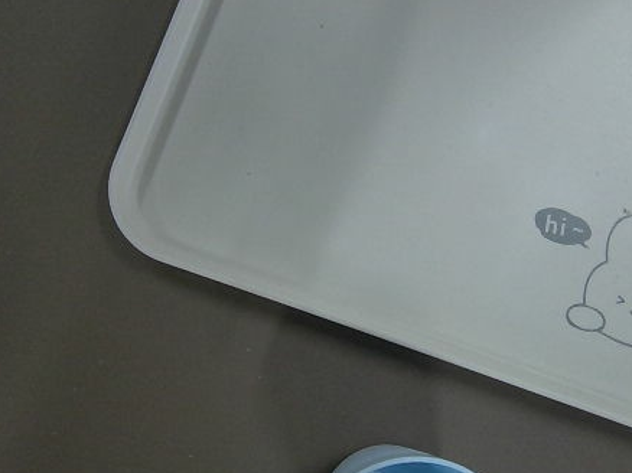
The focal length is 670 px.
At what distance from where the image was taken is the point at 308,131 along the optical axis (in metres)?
0.32

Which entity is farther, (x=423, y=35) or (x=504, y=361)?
(x=423, y=35)

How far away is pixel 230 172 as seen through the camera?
31.4 centimetres

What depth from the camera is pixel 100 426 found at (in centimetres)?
29.6

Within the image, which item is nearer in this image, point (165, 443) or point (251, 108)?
point (165, 443)

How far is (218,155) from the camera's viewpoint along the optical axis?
31.5 cm

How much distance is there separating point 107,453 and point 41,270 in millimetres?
86

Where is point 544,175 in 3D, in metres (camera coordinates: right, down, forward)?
(0.110, -0.030, 0.319)

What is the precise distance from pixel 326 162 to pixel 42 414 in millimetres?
168

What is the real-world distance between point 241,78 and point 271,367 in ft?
0.44

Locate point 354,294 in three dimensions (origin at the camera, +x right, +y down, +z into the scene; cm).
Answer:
(1.8, 2.7, 30.7)

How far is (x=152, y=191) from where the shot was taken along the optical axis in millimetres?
311

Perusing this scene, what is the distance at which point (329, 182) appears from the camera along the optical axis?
1.034 ft

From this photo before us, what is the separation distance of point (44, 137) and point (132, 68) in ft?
0.17

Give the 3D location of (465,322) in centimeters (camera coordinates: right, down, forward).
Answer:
(6.9, 4.0, 30.7)

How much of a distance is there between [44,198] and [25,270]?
0.109 ft

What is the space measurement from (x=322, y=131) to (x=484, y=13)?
0.10 m

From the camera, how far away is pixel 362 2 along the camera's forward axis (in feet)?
1.08

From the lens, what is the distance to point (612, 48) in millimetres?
330

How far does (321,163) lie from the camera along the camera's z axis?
316 mm

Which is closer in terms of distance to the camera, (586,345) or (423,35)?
(586,345)
